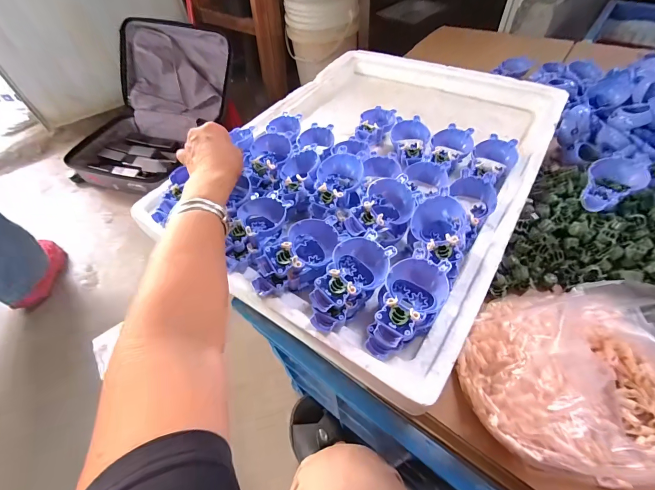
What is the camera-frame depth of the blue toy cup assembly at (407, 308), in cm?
31.0
